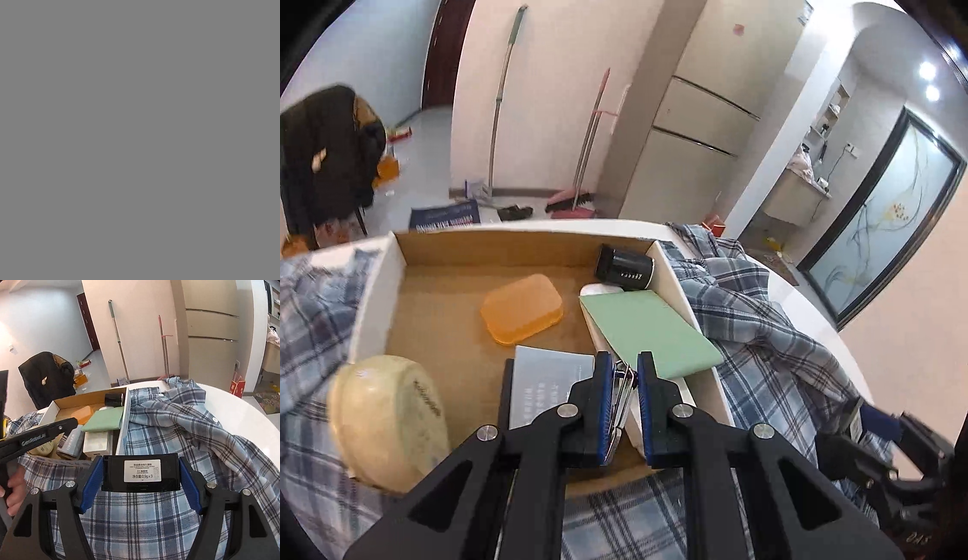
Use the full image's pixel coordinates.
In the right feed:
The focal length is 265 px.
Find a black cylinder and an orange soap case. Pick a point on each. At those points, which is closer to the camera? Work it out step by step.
Black cylinder: at (624, 269), depth ≈ 21.5 cm
Orange soap case: at (522, 308), depth ≈ 17.7 cm
Depths: 17.7 < 21.5
Closer: orange soap case
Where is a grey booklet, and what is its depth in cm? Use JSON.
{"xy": [549, 388], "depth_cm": 13.3}
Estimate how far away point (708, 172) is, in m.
1.185
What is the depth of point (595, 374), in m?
0.100
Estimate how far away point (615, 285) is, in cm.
22.2
